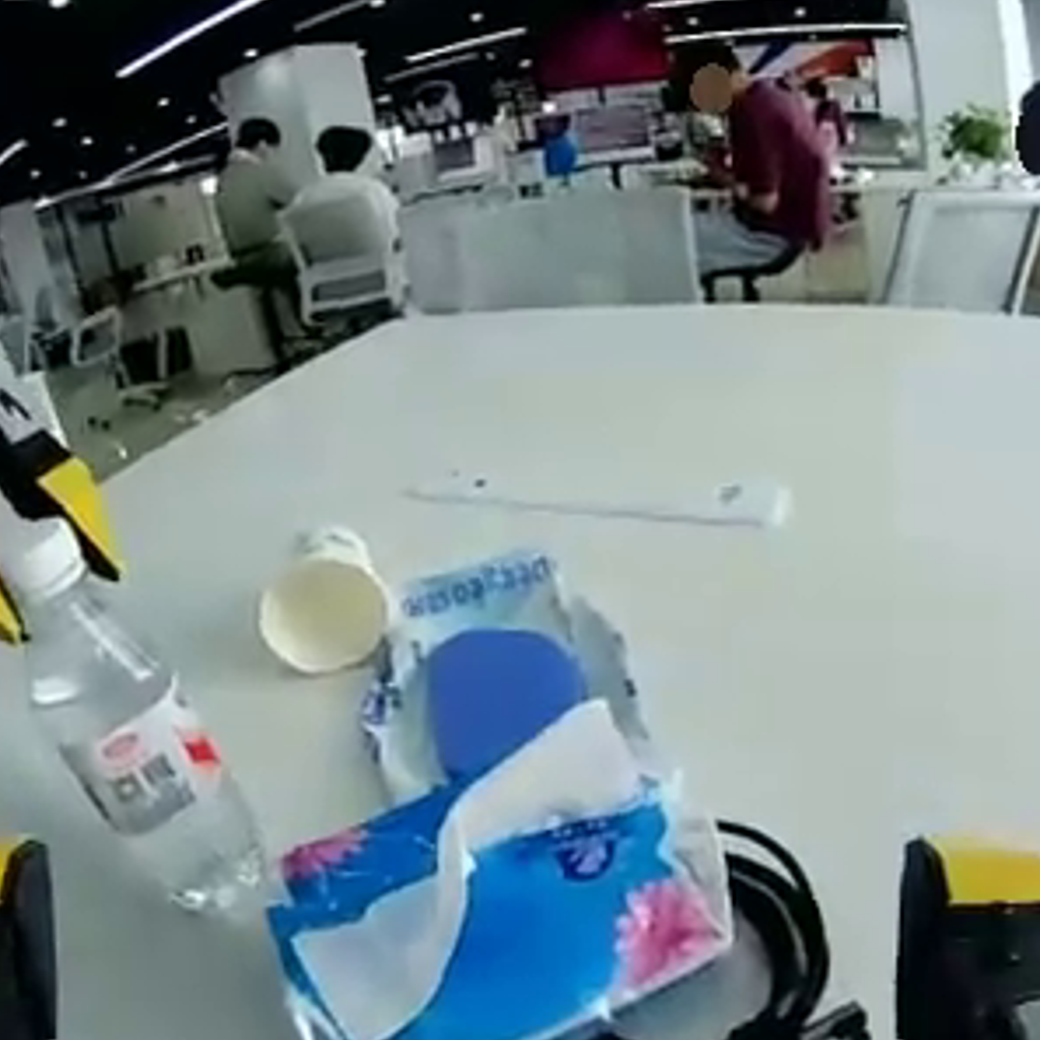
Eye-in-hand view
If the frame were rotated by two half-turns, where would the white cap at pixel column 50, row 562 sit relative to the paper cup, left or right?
left
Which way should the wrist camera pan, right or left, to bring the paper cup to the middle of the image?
left
